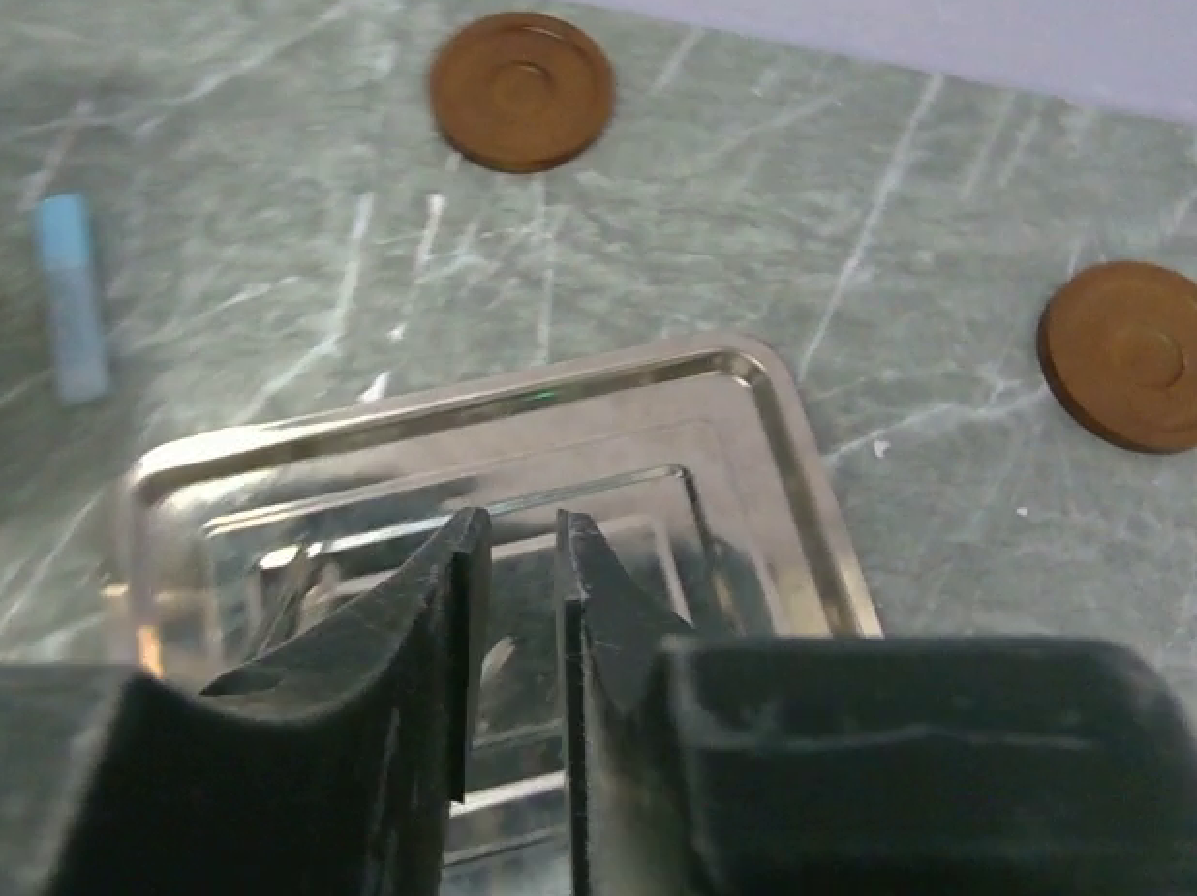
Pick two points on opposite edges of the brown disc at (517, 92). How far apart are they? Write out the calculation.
Physical size ≈ 10.7 cm
Edge pixels: (430, 92), (613, 92)
Size in pixels = 613 - 430 = 183 px
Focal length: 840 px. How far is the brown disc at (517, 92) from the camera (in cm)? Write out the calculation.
Depth = focal length * physical size / size in pixels = 840 * 10.7 / 183 = 49.1 cm
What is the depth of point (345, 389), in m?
0.437
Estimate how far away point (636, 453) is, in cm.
42.8
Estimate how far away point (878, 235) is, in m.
0.477
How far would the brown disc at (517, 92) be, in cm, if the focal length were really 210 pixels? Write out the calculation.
Depth = focal length * physical size / size in pixels = 210 * 10.7 / 183 = 12.3 cm
